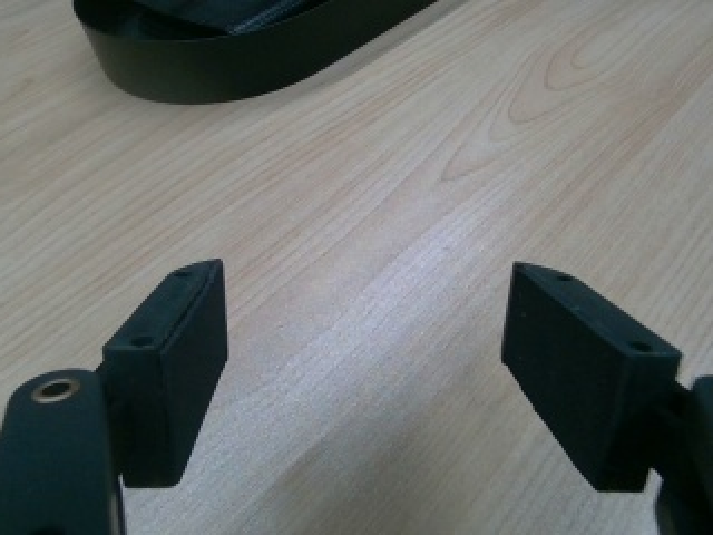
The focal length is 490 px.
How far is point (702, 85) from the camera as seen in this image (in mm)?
213

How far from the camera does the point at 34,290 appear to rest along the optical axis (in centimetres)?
16.1

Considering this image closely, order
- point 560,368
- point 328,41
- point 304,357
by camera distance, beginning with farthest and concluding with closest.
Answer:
point 328,41 → point 304,357 → point 560,368

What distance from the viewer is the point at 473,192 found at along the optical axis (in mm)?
181

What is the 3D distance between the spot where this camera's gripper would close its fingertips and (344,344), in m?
0.04

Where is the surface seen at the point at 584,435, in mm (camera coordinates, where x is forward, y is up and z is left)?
(78, -26, -36)

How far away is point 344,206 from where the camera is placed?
180 mm

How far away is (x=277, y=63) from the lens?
22.1 cm

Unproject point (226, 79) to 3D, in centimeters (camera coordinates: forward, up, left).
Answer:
(21.7, 8.6, 6.0)

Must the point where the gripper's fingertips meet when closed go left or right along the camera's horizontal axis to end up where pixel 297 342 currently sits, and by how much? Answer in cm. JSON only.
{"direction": "left", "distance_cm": 1.9}

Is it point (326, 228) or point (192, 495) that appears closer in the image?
point (192, 495)

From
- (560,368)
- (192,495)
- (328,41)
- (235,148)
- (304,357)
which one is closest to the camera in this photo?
(560,368)

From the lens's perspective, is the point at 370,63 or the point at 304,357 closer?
the point at 304,357

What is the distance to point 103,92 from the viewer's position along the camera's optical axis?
23.8cm

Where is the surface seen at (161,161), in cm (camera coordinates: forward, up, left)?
(20.1, 4.5, 8.4)

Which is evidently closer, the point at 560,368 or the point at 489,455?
the point at 560,368

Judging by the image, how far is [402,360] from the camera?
141mm

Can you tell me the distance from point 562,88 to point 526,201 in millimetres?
74

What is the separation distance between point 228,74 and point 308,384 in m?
0.15

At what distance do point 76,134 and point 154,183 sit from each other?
6.1cm

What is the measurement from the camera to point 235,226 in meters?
0.18

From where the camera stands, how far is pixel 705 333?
0.14 m

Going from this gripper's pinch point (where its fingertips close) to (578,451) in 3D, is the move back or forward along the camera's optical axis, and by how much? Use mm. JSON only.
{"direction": "back", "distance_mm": 34}

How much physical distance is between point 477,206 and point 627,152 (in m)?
0.06

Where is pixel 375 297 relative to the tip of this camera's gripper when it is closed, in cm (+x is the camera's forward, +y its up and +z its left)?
(4.1, -0.2, -0.5)

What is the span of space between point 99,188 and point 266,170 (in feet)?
0.23

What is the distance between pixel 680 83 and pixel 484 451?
0.19m
